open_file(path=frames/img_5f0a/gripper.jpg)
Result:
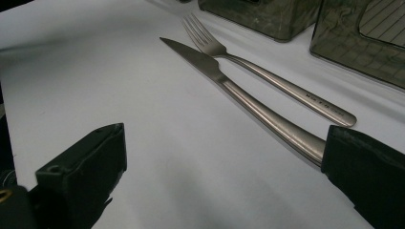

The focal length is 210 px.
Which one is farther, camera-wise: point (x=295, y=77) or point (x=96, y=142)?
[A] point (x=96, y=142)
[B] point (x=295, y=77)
[B] point (x=295, y=77)
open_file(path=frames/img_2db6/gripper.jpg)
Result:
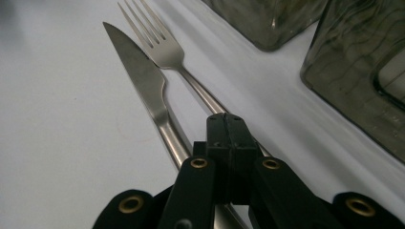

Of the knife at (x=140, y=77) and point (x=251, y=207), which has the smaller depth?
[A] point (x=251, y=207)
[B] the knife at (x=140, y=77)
[A] point (x=251, y=207)
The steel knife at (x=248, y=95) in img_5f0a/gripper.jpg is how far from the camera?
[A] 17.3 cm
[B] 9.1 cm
[A] 17.3 cm
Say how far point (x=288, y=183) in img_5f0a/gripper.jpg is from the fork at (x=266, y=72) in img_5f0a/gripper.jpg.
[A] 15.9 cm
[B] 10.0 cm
[B] 10.0 cm
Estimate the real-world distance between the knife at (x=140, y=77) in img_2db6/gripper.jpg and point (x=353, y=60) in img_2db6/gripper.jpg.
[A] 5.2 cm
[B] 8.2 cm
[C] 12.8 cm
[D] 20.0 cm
[C] 12.8 cm
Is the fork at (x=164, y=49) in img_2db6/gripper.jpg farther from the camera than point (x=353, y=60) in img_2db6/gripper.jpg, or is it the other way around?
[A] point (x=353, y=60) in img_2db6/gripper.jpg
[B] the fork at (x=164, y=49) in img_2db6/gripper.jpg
[B] the fork at (x=164, y=49) in img_2db6/gripper.jpg
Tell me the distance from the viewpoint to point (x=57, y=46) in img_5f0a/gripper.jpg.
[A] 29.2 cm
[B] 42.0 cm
[A] 29.2 cm
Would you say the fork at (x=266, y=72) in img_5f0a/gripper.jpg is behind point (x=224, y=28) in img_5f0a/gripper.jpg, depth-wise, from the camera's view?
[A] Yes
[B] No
[B] No
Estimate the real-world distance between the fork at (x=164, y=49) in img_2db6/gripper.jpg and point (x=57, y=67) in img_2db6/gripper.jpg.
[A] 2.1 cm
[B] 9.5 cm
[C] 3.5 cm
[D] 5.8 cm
[B] 9.5 cm
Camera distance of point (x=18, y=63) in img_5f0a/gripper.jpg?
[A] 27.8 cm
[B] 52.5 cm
[A] 27.8 cm
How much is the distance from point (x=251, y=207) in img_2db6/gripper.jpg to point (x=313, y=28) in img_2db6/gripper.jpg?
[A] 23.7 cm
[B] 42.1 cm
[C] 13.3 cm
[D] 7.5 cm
[C] 13.3 cm
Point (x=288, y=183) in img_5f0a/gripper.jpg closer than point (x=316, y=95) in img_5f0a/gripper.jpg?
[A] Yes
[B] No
[A] Yes
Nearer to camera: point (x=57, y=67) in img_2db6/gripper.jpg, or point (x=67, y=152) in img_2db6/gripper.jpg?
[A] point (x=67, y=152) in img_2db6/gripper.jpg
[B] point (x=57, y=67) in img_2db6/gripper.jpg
[A] point (x=67, y=152) in img_2db6/gripper.jpg
